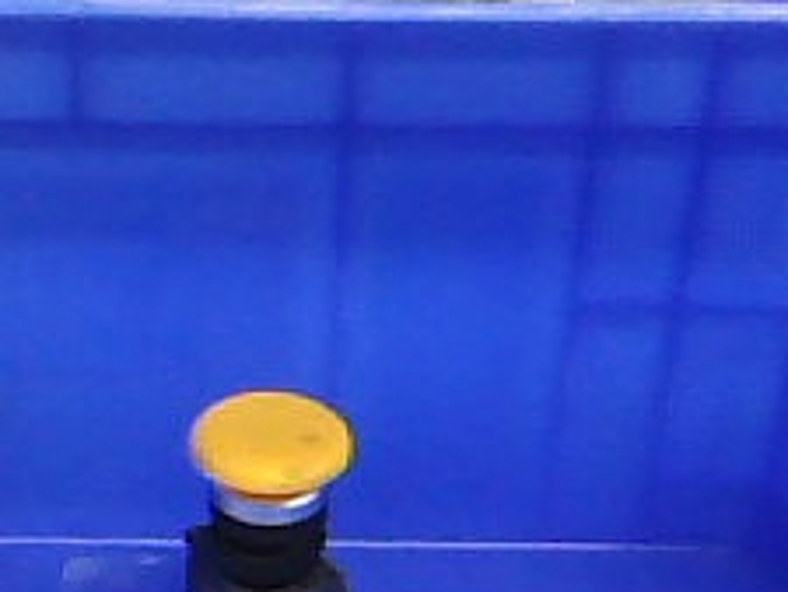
### The yellow button @ (267, 443) width? No need to be exact.
38 mm

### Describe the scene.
Smooth blue surfaces, like the inside of a plastic bin, fill most of the view, with darker shadow-like lines across them. At the bottom, left of centre, is a rounded yellow-orange disc on a silver ring and a black base. No other separate objects are clearly visible.

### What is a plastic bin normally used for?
It is used for storing or carrying items.

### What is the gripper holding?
Nothing that can be seen

